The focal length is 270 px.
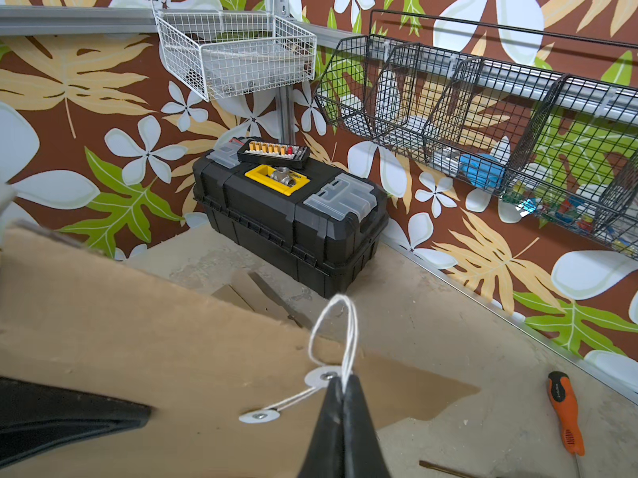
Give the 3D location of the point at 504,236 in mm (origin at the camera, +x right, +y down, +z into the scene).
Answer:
(366, -5, 497)

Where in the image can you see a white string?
(349,331)

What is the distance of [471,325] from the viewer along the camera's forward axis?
51.6cm

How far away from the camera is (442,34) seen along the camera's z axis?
0.429 metres

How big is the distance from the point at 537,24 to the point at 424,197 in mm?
318

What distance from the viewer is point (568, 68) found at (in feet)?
1.102

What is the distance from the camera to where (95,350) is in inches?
3.97

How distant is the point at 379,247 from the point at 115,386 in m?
0.603

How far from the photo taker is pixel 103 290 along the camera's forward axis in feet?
0.273

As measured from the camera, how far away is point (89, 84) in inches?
19.80

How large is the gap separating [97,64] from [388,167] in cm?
57.9

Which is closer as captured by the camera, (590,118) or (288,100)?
(590,118)

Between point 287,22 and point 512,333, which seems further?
point 287,22

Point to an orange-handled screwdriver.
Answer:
(565, 413)

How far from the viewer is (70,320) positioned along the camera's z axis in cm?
8.9

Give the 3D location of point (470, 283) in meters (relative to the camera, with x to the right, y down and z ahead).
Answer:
(0.357, 0.098, 0.600)

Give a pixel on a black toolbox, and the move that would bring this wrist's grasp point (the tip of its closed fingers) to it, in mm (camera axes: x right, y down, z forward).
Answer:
(292,212), offset (-54, -95, 385)

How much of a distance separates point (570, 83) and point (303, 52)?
496 millimetres

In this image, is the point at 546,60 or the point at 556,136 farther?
the point at 556,136

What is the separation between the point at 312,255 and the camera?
1.599 ft
